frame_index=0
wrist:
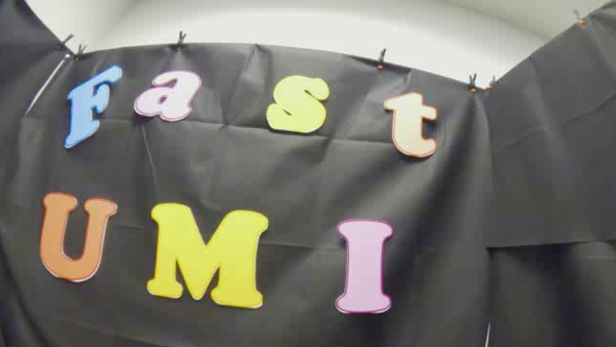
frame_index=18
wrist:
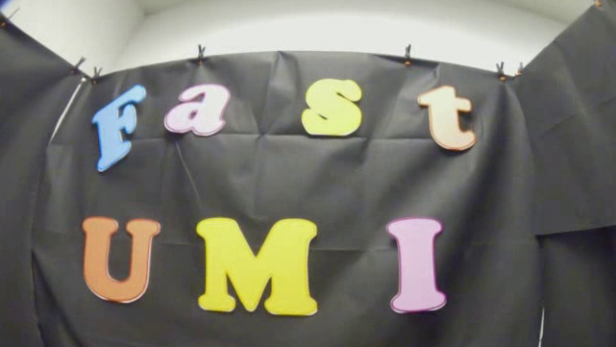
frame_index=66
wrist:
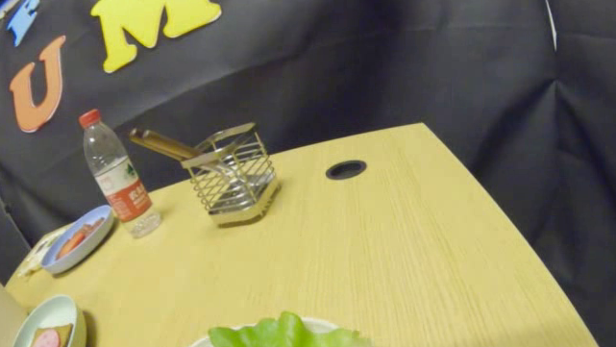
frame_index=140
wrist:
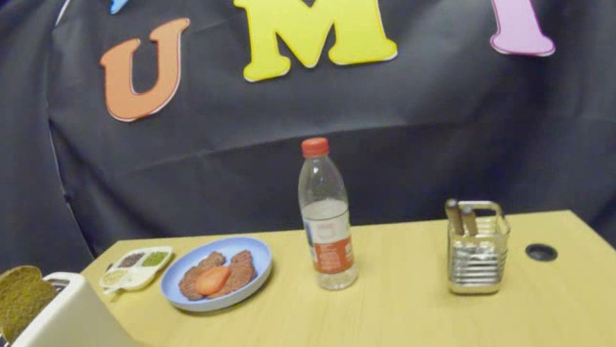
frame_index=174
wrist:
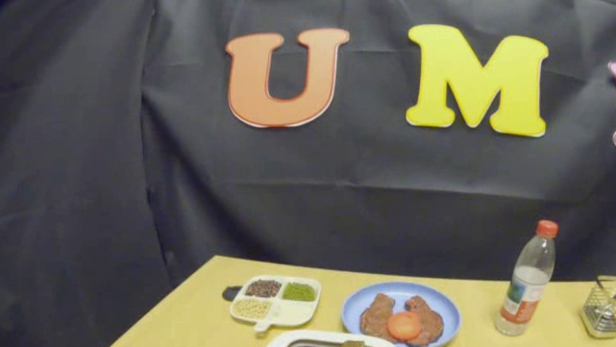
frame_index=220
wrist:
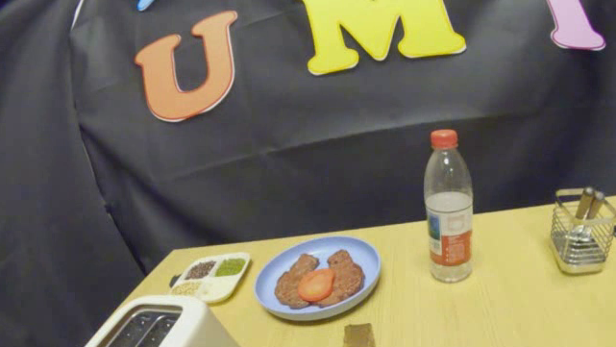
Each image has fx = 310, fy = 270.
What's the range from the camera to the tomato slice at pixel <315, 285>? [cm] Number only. 43
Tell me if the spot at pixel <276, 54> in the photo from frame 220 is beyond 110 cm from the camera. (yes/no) No.
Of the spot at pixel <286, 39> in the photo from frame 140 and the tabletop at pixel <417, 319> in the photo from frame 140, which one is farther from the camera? spot at pixel <286, 39> in the photo from frame 140
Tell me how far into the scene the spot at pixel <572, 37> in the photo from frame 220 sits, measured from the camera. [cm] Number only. 47
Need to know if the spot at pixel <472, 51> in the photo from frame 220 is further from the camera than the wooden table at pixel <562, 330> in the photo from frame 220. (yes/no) Yes.
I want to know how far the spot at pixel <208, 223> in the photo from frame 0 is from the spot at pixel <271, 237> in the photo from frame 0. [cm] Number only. 20
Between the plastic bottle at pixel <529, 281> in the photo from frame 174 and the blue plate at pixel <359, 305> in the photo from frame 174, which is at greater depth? blue plate
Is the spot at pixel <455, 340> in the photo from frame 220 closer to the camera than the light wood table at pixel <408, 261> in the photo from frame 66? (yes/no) No.
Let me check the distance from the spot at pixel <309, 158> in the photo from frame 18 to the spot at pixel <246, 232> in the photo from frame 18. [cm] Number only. 32
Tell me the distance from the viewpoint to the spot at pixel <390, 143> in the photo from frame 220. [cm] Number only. 68
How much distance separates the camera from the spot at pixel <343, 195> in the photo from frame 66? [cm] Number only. 37
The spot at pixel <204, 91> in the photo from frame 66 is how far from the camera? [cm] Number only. 68
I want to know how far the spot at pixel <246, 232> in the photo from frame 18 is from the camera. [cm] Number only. 88
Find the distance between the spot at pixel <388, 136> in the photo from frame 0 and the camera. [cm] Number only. 100
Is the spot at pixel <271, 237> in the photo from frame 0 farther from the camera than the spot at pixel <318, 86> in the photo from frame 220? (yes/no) Yes.
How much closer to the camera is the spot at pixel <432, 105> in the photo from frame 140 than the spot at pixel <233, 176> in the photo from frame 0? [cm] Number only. 27
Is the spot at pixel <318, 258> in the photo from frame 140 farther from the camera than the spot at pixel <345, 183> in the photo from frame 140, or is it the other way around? spot at pixel <345, 183> in the photo from frame 140
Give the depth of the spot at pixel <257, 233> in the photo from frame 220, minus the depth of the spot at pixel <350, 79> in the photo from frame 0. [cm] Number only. -26
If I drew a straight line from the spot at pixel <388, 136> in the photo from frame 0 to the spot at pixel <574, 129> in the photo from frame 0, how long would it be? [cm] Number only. 59
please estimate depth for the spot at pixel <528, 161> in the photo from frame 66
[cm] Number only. 62
